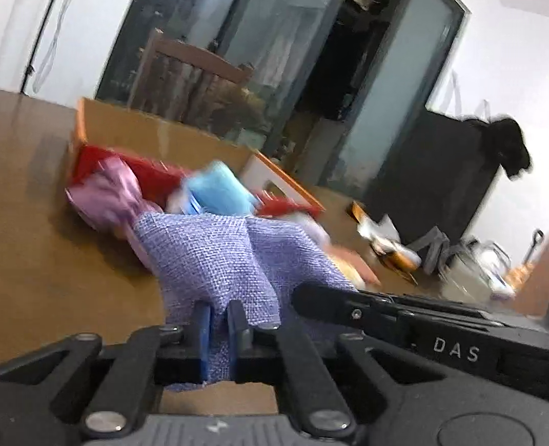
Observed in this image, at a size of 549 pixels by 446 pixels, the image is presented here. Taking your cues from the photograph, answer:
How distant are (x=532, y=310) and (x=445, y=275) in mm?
301

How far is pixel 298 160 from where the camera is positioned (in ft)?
10.431

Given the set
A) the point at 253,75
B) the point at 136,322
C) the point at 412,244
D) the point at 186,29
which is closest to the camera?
the point at 136,322

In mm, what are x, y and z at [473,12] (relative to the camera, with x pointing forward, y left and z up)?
(2592, -1782, 1761)

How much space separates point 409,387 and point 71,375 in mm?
70

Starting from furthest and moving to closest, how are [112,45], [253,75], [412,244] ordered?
1. [253,75]
2. [112,45]
3. [412,244]

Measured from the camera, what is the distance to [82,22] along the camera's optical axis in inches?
61.85

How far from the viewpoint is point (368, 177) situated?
308.2 centimetres

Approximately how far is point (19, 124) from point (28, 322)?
0.410 meters

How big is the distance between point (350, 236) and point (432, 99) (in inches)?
102.25

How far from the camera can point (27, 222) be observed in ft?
0.962

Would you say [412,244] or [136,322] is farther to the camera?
[412,244]

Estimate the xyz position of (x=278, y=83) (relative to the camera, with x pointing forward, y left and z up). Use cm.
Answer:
(239.5, -4.0, 90.8)

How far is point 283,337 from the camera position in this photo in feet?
0.322

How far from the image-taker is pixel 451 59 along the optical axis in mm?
2738

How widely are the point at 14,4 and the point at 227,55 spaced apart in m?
1.292

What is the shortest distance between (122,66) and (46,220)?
1.930 metres

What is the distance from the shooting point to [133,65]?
6.373ft

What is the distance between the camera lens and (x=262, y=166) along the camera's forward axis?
2.170 ft

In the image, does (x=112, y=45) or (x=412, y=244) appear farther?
(x=112, y=45)

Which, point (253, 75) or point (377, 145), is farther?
point (377, 145)

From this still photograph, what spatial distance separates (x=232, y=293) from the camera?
0.147 meters

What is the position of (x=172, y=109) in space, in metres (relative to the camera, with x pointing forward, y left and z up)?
(1.521, 0.422, 0.478)
